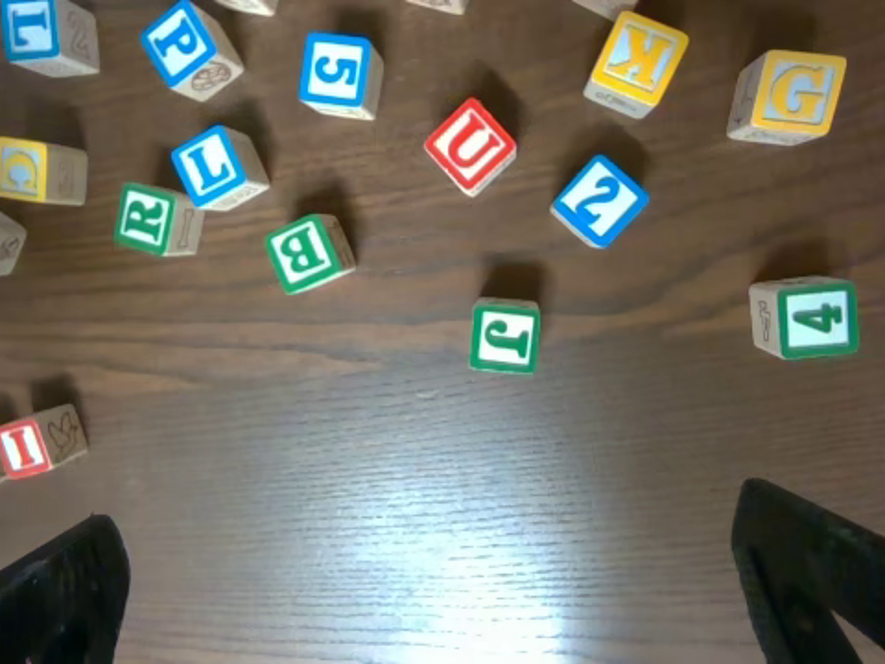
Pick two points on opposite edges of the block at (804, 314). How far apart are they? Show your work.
Actual span ≈ 3.3 cm
Opposite edges: (801, 279), (808, 356)
Span in the image = √((808 − 801)² + (356 − 279)²) = 77 px
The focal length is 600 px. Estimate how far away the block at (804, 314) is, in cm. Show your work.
Distance from the camera = focal length × actual span ÷ span in the image = 600 × 3.3 ÷ 77 = 25.7 cm
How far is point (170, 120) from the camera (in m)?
0.31
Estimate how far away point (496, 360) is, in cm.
27.4
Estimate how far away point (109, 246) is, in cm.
33.1
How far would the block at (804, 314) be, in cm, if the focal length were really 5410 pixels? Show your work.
Distance from the camera = focal length × actual span ÷ span in the image = 5410 × 3.3 ÷ 77 = 231.9 cm
